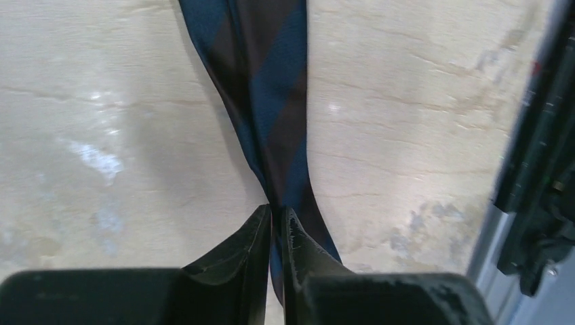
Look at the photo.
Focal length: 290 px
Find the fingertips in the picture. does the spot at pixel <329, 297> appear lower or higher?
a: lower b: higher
a
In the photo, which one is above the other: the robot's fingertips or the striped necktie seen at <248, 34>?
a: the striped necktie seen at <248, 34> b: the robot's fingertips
a
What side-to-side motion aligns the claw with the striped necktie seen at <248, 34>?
left: 1.1 cm
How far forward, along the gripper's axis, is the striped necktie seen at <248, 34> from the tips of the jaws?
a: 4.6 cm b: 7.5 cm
a
